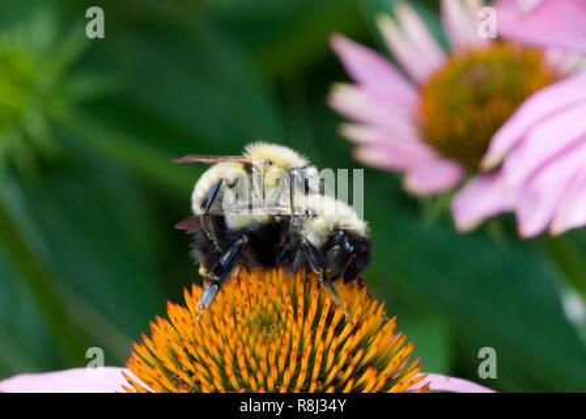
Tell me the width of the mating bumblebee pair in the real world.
1.7 cm
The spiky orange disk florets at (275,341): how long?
2.5 cm
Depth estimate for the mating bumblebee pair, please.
12.7 cm
